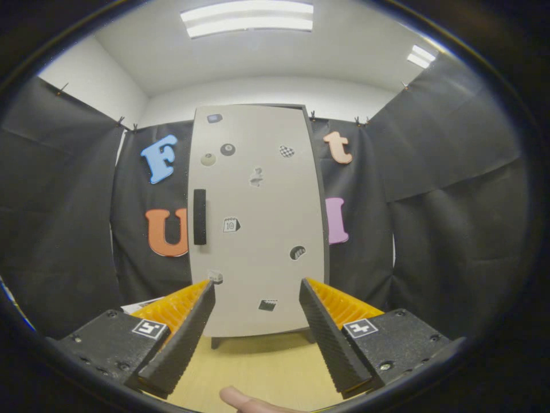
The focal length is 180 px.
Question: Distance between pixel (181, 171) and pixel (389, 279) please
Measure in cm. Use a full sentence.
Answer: The 3D distance between pixel (181, 171) and pixel (389, 279) comes to 155.8 cm.

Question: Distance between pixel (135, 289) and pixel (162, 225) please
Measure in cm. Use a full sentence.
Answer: The 3D distance between pixel (135, 289) and pixel (162, 225) comes to 53.3 cm.

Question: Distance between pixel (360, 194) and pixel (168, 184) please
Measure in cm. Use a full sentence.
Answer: The 3D distance between pixel (360, 194) and pixel (168, 184) comes to 118.5 cm.

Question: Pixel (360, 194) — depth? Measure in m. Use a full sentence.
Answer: From the viewpoint of this photo, pixel (360, 194) is 1.109 m away.

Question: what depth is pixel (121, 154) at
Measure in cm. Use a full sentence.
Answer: Seen from the camera, pixel (121, 154) lies at a depth of 89.0 cm.

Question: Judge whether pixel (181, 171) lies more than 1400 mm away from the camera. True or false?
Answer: false

